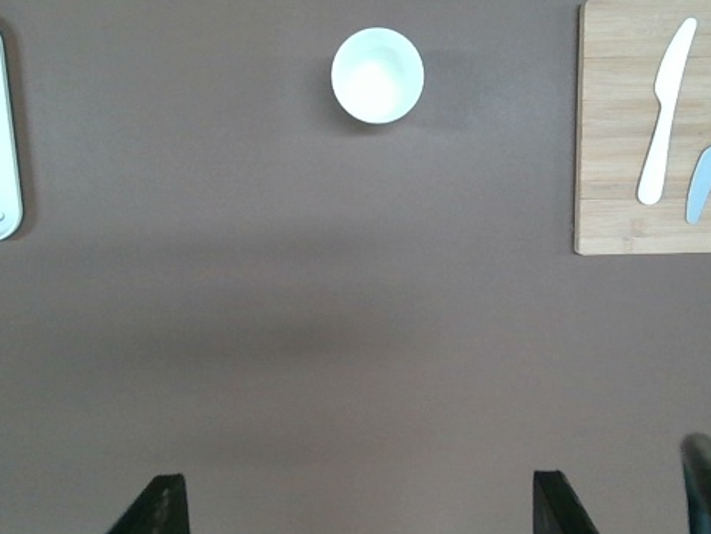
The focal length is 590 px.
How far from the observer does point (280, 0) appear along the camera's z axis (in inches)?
21.83

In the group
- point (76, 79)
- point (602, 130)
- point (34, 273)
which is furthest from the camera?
point (34, 273)

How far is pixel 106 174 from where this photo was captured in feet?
1.955

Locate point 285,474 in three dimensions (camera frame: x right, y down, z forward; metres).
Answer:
(-0.075, 0.224, 0.639)

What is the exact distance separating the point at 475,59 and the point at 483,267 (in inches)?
7.92

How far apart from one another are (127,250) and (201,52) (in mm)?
210

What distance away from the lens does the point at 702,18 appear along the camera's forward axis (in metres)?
0.517

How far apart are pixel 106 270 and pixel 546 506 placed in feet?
1.866

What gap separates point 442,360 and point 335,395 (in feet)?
0.390

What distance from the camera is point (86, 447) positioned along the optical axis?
650 millimetres

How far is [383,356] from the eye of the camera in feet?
1.995

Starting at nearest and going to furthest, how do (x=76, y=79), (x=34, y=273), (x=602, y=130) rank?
(x=602, y=130)
(x=76, y=79)
(x=34, y=273)

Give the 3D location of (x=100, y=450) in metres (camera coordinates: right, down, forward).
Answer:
(-0.274, 0.198, 0.649)

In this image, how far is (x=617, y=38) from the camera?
52.5 centimetres

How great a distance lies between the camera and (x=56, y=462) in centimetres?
65.6

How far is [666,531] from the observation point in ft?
2.035

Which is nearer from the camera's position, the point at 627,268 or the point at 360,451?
the point at 627,268

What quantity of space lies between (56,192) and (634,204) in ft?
1.871

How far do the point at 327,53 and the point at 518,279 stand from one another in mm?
289

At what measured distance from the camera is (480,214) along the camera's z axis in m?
0.575

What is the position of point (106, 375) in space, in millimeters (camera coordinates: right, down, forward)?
(-261, 115, 634)

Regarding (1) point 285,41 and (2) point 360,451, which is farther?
(2) point 360,451
